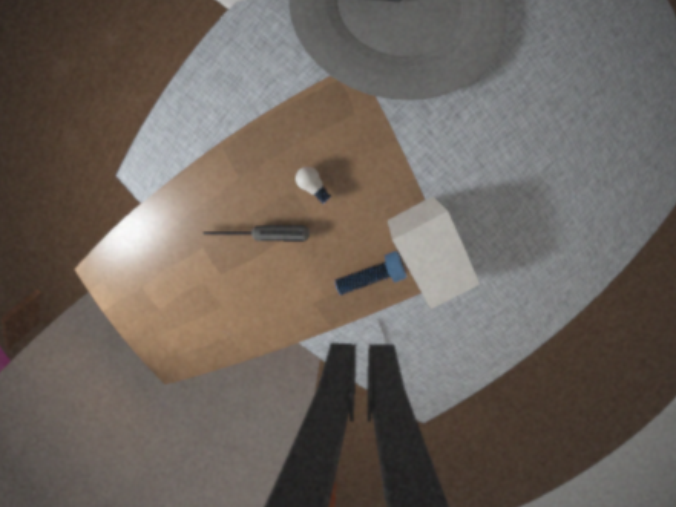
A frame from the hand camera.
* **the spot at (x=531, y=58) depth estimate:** 9 inches
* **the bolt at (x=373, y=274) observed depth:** 12 inches
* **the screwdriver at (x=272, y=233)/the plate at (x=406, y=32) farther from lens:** the screwdriver
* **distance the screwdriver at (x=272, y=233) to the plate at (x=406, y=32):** 9 inches
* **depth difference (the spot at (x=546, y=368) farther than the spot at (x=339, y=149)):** 44 inches
